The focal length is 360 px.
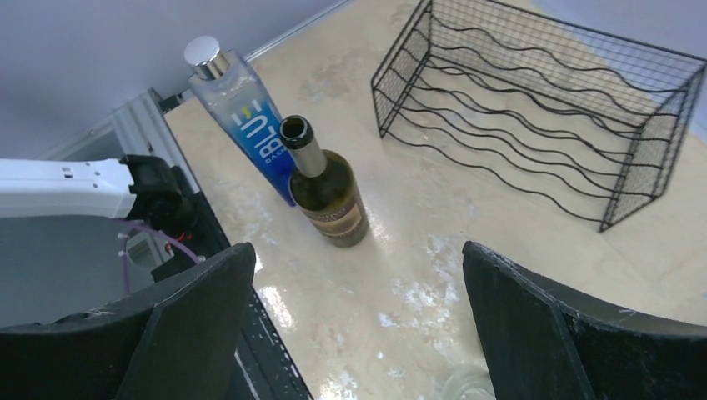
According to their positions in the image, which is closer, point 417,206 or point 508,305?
point 508,305

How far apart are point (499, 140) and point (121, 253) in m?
0.648

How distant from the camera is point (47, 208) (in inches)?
15.76

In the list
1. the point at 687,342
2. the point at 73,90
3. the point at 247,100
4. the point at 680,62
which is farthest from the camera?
the point at 73,90

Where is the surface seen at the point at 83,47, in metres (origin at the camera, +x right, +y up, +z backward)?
(-0.455, 0.260, -0.588)

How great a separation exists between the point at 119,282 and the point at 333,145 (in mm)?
416

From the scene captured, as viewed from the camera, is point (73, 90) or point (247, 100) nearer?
point (247, 100)

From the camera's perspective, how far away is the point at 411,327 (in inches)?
20.18

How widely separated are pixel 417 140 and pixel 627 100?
35.1 cm

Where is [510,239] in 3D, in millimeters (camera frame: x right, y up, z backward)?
(224, -52, -538)

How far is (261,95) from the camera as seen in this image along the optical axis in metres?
0.365

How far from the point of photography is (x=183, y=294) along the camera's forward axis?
0.089 meters

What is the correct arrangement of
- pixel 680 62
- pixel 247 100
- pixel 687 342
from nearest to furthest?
pixel 687 342
pixel 247 100
pixel 680 62

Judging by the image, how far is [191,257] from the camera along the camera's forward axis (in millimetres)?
572

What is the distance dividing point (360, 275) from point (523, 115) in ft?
1.240

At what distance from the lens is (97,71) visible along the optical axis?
2.069ft

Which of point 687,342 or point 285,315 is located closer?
point 687,342

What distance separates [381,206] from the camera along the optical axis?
0.580 m

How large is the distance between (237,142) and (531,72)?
518 millimetres

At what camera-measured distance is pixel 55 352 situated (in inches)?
2.08

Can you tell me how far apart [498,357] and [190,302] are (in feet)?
0.302

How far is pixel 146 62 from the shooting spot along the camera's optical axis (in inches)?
26.28

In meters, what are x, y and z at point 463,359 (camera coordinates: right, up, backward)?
(0.141, -0.211, -0.491)
